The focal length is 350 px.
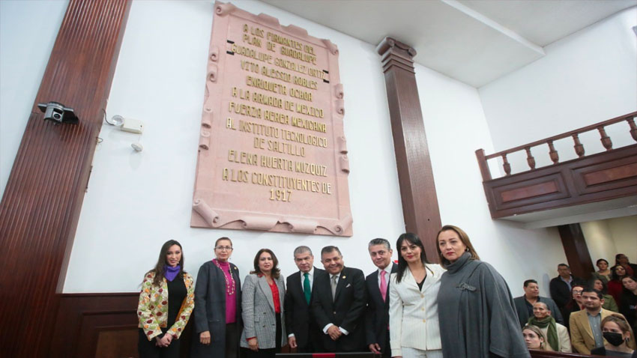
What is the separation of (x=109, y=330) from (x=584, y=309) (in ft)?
13.2

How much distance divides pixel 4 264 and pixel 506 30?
723 centimetres

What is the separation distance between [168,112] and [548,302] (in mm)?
4555

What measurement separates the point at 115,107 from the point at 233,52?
1.53 m

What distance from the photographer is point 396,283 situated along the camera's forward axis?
7.36ft

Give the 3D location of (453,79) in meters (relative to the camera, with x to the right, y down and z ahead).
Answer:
(2.64, -1.95, 6.73)

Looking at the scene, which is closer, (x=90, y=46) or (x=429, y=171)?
(x=90, y=46)

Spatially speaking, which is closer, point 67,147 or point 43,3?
point 67,147

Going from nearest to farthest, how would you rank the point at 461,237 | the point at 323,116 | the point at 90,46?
1. the point at 461,237
2. the point at 90,46
3. the point at 323,116

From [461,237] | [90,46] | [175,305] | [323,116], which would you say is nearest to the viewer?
[461,237]

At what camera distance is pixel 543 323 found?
2986mm

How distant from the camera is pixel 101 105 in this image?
3.20 metres

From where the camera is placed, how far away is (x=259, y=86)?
4.26 metres

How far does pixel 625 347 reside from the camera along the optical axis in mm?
2504

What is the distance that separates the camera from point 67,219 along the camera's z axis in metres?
2.72

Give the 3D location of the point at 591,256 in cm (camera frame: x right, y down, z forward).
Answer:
(531, 151, 671)

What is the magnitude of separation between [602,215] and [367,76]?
13.6ft

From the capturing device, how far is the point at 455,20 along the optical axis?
218 inches

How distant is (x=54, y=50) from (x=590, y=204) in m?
6.68

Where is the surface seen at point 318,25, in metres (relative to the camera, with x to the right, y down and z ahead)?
(-0.01, -2.38, 5.34)

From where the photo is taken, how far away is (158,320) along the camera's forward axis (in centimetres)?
243

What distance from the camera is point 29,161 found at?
2766 mm

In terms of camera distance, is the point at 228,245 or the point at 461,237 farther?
the point at 228,245
